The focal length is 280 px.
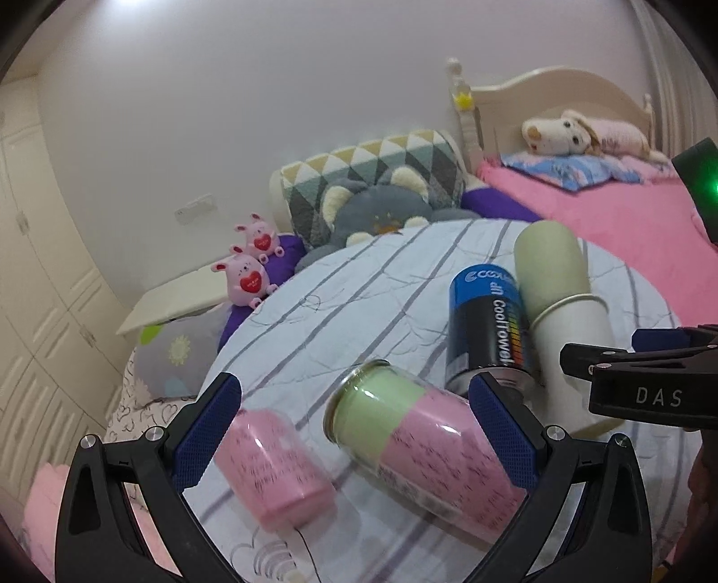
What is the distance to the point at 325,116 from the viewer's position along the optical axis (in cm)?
94.0

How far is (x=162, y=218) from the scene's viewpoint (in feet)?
3.679

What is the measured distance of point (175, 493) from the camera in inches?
1.62

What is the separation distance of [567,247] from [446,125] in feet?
3.464

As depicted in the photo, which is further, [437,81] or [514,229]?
[437,81]

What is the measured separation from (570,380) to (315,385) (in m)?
0.204

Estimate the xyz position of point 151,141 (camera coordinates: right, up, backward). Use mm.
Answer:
(-933, 712, -877)

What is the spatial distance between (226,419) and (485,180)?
1177 millimetres

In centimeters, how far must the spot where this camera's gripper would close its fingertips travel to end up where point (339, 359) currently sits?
13.1

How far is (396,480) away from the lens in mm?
118

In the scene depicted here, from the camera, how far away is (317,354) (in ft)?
0.888

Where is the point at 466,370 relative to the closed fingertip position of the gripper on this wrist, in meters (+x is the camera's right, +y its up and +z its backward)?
(0.068, -0.010, -0.021)

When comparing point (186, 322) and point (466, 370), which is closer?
point (466, 370)

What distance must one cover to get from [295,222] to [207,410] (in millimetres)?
962

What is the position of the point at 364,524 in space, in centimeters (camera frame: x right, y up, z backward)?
(0.7, -14.7, -13.1)

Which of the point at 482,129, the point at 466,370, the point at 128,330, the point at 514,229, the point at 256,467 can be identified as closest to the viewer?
the point at 256,467

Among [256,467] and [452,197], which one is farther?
[452,197]

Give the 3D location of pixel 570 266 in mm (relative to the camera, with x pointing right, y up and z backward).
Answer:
(179, 23, -175)

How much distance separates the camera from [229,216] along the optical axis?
45.86 inches

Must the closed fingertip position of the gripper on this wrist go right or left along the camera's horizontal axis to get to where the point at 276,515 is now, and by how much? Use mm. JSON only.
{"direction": "left", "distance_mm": 41}

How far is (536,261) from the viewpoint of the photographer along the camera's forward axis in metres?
0.198

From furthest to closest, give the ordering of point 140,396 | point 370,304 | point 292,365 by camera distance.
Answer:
1. point 140,396
2. point 370,304
3. point 292,365

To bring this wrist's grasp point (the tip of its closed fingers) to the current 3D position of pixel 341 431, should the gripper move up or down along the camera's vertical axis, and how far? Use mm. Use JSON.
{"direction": "down", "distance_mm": 43}

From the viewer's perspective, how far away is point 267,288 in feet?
2.154

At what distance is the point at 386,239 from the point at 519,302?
268 millimetres

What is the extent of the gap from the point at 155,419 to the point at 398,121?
1.518 metres

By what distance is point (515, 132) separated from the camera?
3.029ft
